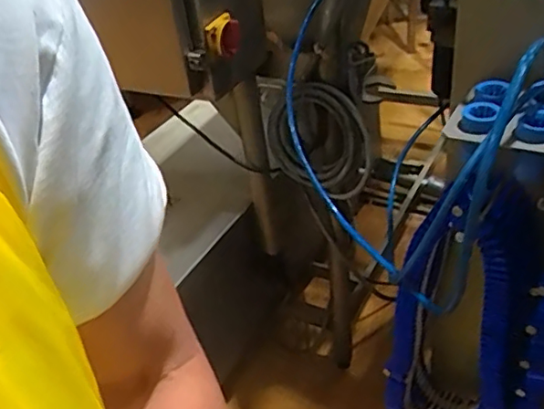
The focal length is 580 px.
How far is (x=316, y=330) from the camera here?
1.626 m

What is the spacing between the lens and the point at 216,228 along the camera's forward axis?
1344mm

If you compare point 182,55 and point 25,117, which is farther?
point 182,55

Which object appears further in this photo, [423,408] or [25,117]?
[423,408]

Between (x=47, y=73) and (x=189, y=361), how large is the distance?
0.744 feet

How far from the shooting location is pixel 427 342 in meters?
0.908

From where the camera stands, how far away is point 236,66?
3.669 feet

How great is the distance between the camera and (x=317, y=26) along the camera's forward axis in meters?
1.057

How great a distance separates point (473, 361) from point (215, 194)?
671mm

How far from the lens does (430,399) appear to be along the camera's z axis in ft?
3.162

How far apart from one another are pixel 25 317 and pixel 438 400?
0.894m

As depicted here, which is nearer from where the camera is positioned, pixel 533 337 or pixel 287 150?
pixel 533 337

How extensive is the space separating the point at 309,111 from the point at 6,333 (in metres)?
0.984

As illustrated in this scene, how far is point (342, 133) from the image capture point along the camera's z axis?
1.127 m

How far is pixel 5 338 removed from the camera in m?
0.196

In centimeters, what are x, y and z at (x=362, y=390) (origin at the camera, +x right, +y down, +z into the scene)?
(25.1, 51.3, 159.0)

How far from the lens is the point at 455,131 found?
0.555 metres

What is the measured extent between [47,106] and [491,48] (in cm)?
47.8

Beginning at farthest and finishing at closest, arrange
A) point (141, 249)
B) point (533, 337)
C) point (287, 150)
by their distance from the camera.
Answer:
point (287, 150), point (533, 337), point (141, 249)

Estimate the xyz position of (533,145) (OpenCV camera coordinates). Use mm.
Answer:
(232, -52, 511)

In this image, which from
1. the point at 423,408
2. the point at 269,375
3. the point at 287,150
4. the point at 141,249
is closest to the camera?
the point at 141,249

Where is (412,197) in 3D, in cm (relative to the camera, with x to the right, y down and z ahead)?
(53.1, -2.6, 218.2)

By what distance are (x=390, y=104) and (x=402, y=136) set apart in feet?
0.516
